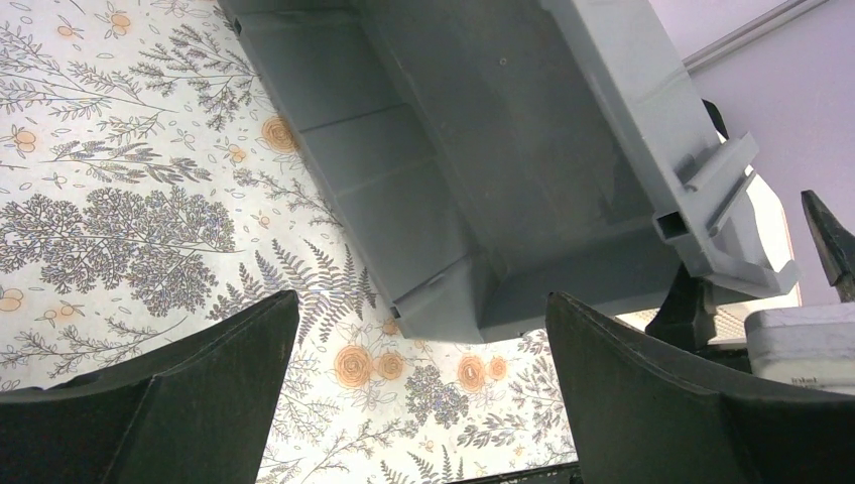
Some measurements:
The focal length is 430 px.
Q1. Compute the distance along the gripper's forward axis from the finger tips to the grey tray near (529, 175). Answer in inches.
A1. 9.2 inches in the pointing direction.

Q2. teleop check: sideways distance from claw to the grey tray near (529, 175) in inches?
A2. My estimate is 3.8 inches to the right.

